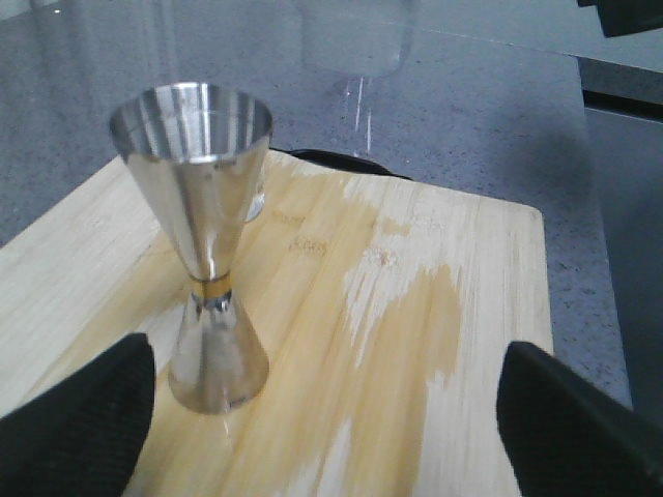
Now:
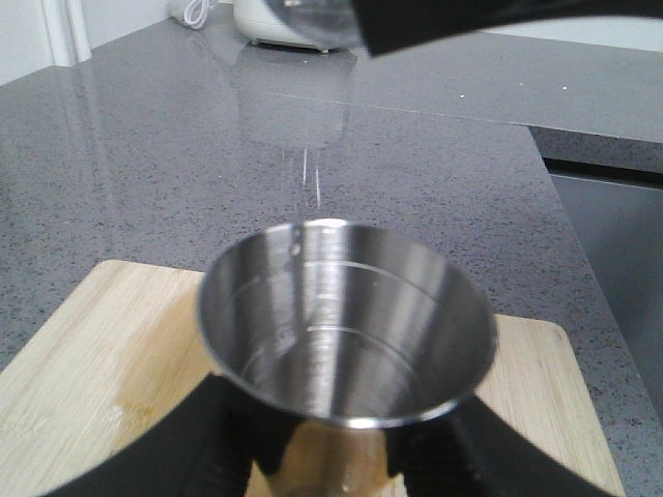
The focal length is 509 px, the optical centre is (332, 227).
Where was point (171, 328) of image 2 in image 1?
hidden
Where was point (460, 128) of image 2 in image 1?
[506, 54]
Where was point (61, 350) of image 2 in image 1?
[120, 181]
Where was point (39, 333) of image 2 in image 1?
[104, 169]
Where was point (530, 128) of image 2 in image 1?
[579, 59]
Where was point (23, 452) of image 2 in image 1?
[86, 238]
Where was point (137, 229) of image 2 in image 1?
hidden
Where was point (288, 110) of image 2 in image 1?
[340, 27]
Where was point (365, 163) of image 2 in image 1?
[402, 76]
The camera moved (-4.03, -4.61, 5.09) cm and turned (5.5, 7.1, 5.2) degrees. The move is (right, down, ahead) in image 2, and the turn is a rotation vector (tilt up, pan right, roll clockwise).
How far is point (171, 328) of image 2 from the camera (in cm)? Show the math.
Match in image 1: hidden, so can't triangulate
Depth by eye ≈ 27.7 cm
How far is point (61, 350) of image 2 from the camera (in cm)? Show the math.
Match in image 1: (120, 181)
Lens distortion: small
With the camera's turn undone = (120, 181) rotated by (-5.5, -7.1, -5.2) degrees = (41, 252)
Parallax in y = 252 - 350 = -98 px
Pixels from centre = 252 - 227 = 25 px
Depth = (focal length · move down - pixels from centre · move ahead) / parallax = (509 · (-4.61) - 25 · 5.09) / (-98) = (-2346.49 - 127.25) / (-98) = -2473.74 / (-98) = 25.2 cm
